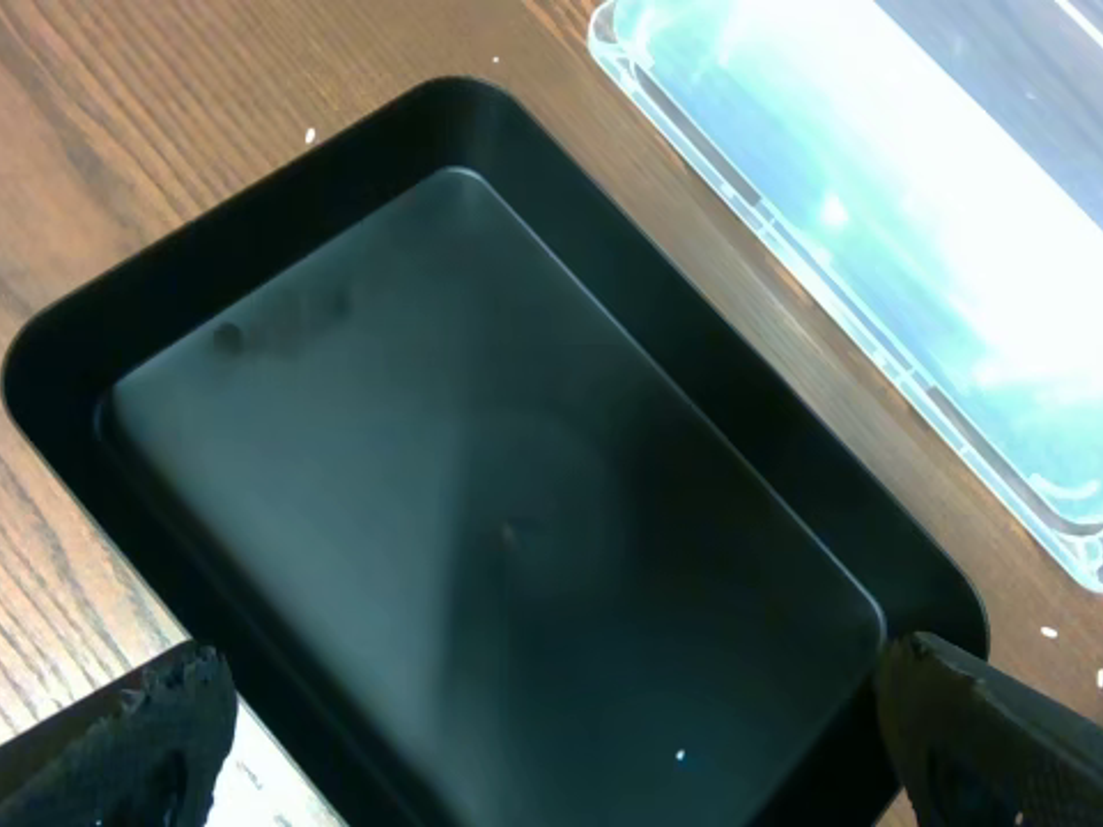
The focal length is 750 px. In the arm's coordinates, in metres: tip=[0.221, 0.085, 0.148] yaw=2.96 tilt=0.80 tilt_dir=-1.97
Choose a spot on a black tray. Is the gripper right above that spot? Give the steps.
Black tray: pixel (497, 552)
Where the gripper would land: (439, 665)
Gap right in the image ≈ 0.018 m
Gap up in the image ≈ 0.037 m
Image right, in the arm's axes = (cos(yaw), sin(yaw)) = (cos(2.96), sin(2.96)) = (-0.984, 0.181)
Image up, in the arm's axes = (-sin(yaw), cos(yaw)) = (-0.181, -0.984)
Move = gap right × image right + gap up × image up = 0.018 × (-0.984, 0.181) + 0.037 × (-0.181, -0.984) = (-0.024, -0.033) m
New position = tip + move = (0.221, 0.085) + (-0.024, -0.033) = (0.197, 0.052) m
Length of the move = √((-0.024)² + (-0.033)²) = 0.041 m
Lined up (within 0.02 m)? 0.041 ≥ 0.02, so no
